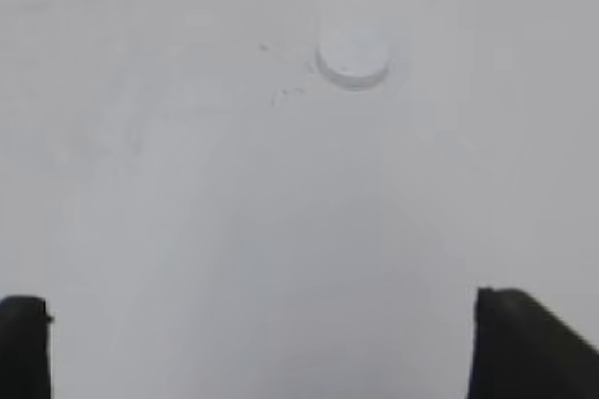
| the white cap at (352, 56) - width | 41 millimeters |
